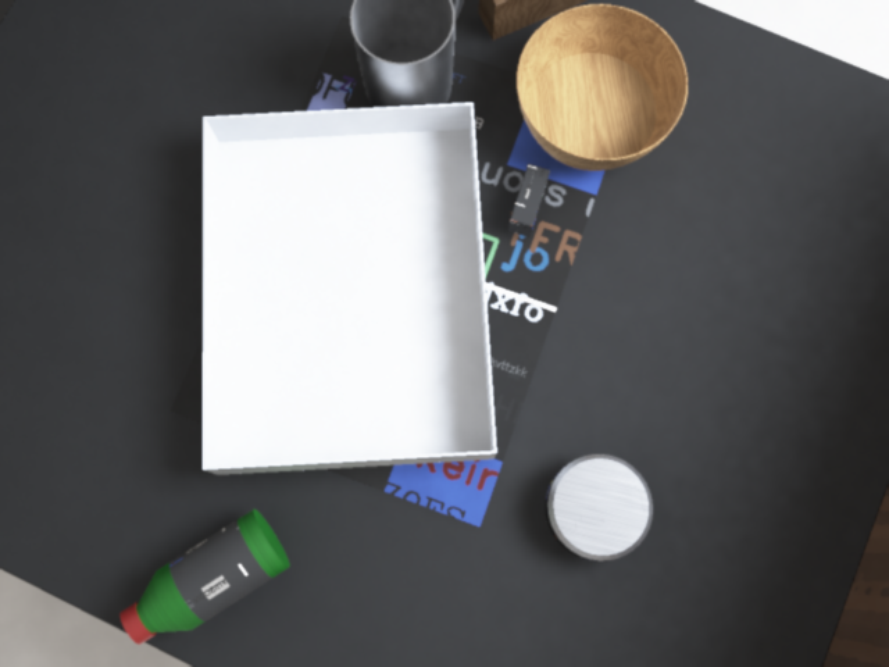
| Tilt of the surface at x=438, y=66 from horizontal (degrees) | 89 |
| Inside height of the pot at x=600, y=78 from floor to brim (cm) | 5.7 |
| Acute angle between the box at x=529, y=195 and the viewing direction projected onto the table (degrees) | 19 |
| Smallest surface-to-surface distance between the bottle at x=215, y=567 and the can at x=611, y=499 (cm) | 21.4 |
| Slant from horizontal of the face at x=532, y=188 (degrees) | 0 |
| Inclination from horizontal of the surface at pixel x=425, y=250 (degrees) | 0 |
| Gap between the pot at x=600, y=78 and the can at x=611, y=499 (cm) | 24.7 |
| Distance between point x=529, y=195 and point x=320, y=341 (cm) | 22.4 |
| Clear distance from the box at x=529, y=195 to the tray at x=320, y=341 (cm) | 2.7 |
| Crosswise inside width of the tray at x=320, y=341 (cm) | 23.2 |
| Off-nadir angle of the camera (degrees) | 13 |
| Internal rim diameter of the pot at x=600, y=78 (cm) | 14.5 |
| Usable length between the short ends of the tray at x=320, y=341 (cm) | 30.2 |
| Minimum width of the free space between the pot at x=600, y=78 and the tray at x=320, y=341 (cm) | 4.0 |
